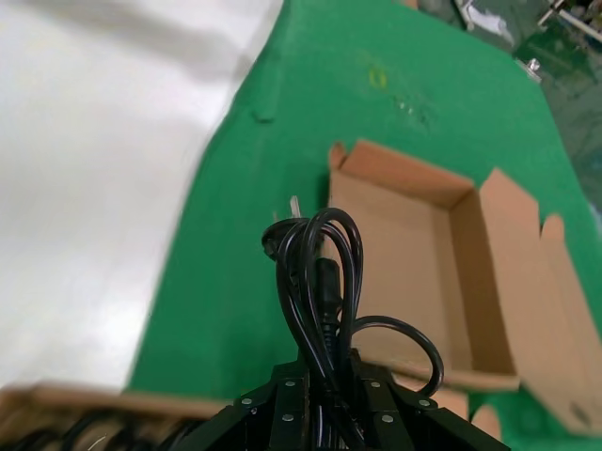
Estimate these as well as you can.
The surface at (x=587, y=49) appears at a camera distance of 3.850 metres.
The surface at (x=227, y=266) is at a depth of 0.360 metres.
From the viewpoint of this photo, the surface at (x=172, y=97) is 0.440 metres away.
